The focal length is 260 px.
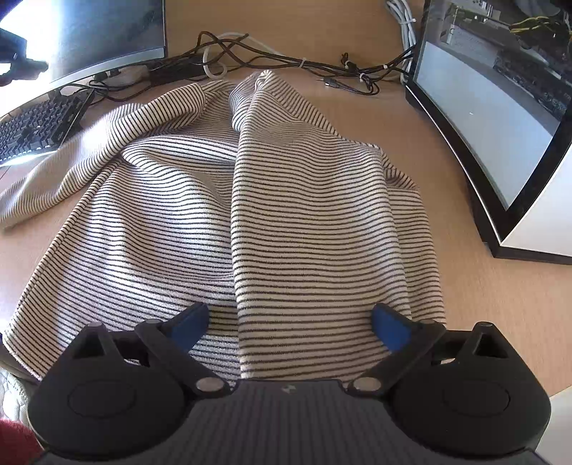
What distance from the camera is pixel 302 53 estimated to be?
42.3 cm

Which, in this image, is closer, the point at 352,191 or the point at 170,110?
the point at 352,191

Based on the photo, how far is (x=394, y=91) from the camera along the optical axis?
405 mm

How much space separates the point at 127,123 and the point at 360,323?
0.276 m

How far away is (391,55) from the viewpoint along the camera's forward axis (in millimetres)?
398

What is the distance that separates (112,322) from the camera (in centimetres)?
12.9

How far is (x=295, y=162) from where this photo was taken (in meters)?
0.197

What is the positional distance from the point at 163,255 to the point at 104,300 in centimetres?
5.5

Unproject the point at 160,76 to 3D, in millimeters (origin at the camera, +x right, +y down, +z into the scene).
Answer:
(-239, -306, 387)

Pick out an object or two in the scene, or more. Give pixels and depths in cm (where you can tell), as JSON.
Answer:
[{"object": "curved monitor", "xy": [501, 106]}, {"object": "light wooden desk", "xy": [501, 286], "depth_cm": 17.8}, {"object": "sleeve", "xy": [88, 149]}, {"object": "black keyboard", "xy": [36, 124]}, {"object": "striped garment", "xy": [286, 214]}]

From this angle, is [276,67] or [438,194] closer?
[438,194]

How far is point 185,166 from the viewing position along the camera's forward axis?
0.710 feet

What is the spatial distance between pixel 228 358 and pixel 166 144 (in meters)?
0.195

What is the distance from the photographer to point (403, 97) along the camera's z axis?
396mm

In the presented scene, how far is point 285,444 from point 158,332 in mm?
59

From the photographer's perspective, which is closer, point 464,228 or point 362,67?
point 464,228

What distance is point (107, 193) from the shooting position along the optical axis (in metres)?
0.200

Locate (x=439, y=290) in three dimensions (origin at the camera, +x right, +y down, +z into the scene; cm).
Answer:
(11.1, 3.8, 16.8)
